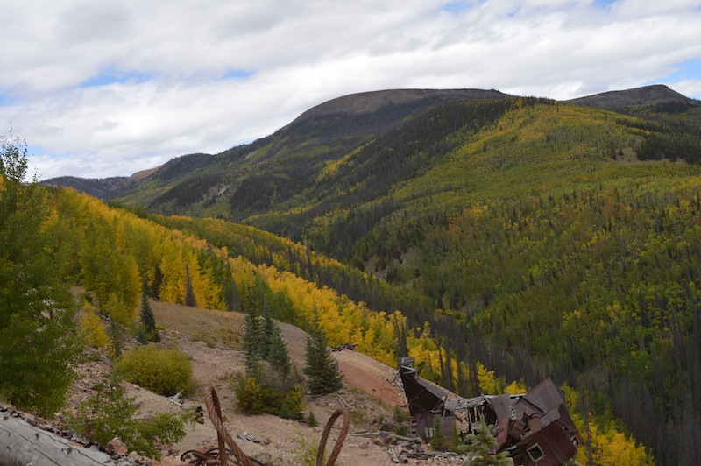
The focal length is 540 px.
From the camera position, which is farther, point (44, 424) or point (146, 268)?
point (146, 268)

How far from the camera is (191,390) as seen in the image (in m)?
30.8

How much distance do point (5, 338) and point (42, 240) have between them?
123 inches

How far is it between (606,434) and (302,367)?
56.9 meters

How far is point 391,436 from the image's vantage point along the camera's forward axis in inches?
985

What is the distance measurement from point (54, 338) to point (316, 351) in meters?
24.2

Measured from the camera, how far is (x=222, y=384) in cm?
3369

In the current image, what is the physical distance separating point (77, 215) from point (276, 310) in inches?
1279

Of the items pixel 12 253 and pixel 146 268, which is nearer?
pixel 12 253

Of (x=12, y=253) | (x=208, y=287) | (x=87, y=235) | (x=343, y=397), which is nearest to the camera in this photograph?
(x=12, y=253)

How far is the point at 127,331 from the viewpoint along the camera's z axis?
4338 cm

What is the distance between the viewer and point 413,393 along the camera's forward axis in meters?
31.1

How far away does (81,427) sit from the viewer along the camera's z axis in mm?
10531

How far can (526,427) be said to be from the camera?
25.0 m

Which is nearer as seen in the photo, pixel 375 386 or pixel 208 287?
pixel 375 386

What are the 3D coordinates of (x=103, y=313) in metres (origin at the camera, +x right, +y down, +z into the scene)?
(-21.94, 7.13, 47.75)

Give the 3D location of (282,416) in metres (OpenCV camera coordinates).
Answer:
(-3.65, 9.86, 28.83)

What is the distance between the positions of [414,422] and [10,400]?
2286cm

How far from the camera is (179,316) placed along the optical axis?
5547 centimetres

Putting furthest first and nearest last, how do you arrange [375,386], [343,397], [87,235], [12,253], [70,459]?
[87,235]
[375,386]
[343,397]
[12,253]
[70,459]

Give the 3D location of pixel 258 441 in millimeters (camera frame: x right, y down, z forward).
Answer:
(-3601, 8106, 20906)

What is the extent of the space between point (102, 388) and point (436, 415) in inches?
828

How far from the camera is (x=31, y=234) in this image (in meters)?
15.2
